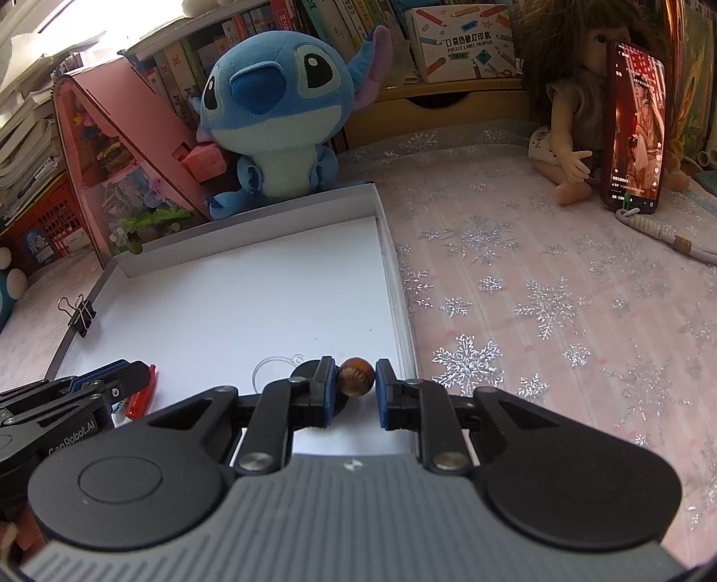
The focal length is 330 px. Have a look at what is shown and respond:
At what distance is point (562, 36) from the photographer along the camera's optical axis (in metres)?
0.198

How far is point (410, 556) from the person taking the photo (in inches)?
1.36

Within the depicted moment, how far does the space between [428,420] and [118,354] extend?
0.280 metres

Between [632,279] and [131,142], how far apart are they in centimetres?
44.0

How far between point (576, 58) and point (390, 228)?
0.261 metres

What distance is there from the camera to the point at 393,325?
206 millimetres

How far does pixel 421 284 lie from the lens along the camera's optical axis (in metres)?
0.229

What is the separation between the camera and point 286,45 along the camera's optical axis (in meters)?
0.222

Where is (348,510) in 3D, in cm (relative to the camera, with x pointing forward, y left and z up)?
(4.4, 0.1, -3.6)

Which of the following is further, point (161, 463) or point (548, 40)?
point (548, 40)

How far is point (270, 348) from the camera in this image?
0.214 m

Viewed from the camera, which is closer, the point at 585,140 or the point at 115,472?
the point at 115,472

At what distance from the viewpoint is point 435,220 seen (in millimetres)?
275

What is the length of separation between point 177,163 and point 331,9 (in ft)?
0.874

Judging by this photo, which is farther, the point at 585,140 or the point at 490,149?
the point at 490,149

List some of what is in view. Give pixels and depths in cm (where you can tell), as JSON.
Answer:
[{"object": "phone", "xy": [636, 125]}, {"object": "doll", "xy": [577, 111], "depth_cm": 25.0}, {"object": "brown bead", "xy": [356, 374], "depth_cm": 13.5}]

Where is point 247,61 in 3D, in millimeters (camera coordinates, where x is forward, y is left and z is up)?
(220, 87, 184)

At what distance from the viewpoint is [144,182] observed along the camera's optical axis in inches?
11.40
